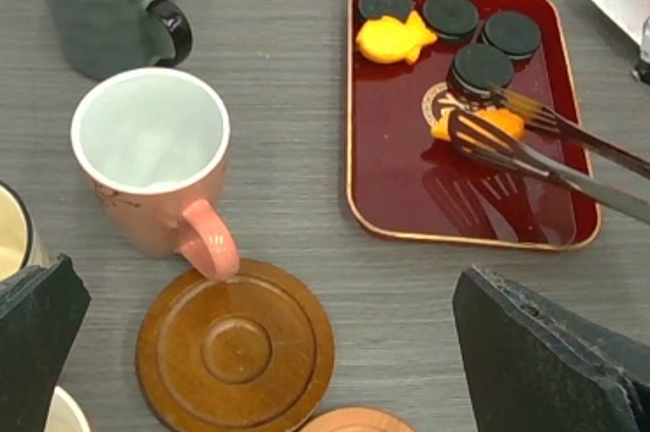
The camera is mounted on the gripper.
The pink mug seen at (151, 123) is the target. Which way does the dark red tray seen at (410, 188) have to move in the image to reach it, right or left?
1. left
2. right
1.
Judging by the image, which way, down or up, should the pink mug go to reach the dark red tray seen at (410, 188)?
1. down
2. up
1.
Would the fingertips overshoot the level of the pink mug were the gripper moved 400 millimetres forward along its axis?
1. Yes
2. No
1.
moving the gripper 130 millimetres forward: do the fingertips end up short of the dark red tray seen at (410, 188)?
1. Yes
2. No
1.
